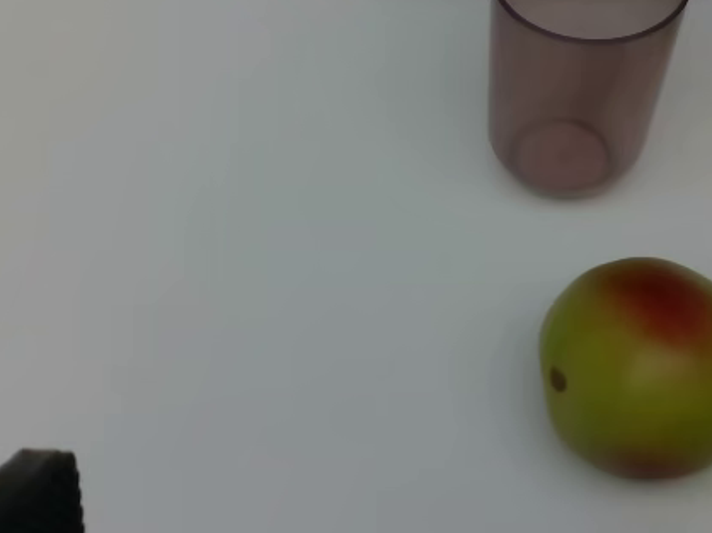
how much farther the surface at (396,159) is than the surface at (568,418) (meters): 0.090
